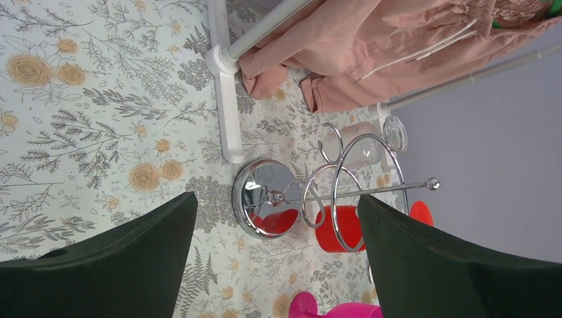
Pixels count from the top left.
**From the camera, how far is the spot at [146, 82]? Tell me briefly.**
Looks like 42.6 centimetres.

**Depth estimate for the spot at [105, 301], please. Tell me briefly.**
About 7.2 centimetres.

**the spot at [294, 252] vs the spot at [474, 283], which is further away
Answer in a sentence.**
That's the spot at [294, 252].

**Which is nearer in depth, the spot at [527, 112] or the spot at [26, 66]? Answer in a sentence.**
That's the spot at [26, 66].

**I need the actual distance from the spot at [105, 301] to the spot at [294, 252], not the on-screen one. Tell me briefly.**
Roughly 50.4 centimetres in a straight line.

